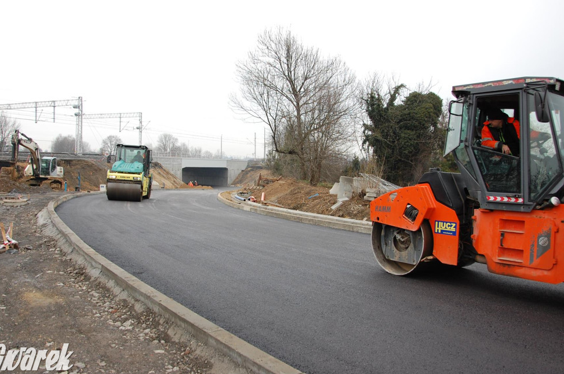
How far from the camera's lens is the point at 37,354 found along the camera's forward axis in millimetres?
3546

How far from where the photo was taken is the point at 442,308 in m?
4.77

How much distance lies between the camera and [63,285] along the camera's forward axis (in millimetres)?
5681

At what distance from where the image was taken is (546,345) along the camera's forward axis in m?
3.77

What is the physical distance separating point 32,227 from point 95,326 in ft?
28.0

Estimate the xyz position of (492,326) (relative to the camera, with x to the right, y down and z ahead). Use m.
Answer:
(2.15, 1.42, 4.24)

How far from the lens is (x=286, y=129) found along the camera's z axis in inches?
1016

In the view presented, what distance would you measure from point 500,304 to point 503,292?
0.56m

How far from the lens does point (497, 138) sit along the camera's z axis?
503cm

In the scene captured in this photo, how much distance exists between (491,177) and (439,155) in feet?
75.8

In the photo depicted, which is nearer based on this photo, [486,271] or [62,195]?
[486,271]

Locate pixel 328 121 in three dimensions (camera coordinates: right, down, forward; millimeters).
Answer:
(2726, -3790, 24012)

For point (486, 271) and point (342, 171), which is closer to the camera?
point (486, 271)

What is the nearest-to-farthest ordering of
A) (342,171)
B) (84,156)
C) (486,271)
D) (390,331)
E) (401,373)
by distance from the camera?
(401,373) < (390,331) < (486,271) < (342,171) < (84,156)

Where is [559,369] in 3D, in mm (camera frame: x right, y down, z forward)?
(2222, 1462, 3339)

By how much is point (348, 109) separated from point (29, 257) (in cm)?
2002

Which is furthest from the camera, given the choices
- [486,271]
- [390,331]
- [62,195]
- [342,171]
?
[342,171]

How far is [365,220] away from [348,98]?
43.7ft

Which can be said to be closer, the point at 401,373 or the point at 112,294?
the point at 401,373

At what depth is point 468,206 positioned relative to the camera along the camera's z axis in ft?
18.0

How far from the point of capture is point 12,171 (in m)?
29.7

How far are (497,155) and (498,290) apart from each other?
1.88 metres

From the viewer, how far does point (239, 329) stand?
4.13 metres
